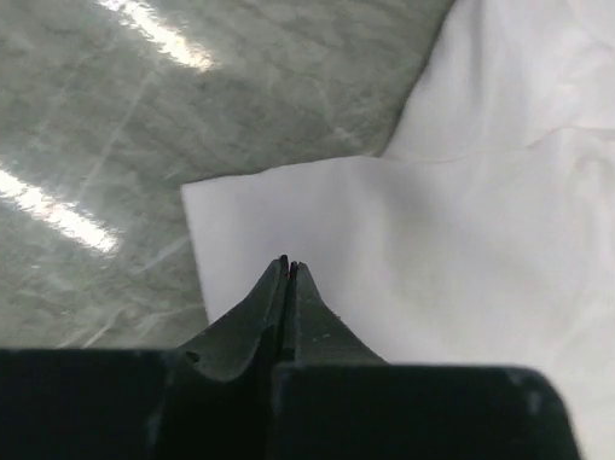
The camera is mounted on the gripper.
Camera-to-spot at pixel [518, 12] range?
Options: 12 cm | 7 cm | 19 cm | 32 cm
19 cm

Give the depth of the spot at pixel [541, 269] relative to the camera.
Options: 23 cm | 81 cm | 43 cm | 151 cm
23 cm

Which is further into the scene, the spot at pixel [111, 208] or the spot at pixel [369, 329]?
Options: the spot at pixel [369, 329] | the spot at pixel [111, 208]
the spot at pixel [369, 329]

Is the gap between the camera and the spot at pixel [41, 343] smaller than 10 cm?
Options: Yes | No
No

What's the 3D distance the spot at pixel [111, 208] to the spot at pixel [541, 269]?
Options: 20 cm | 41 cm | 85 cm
20 cm

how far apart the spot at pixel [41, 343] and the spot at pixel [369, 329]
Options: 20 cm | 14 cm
14 cm

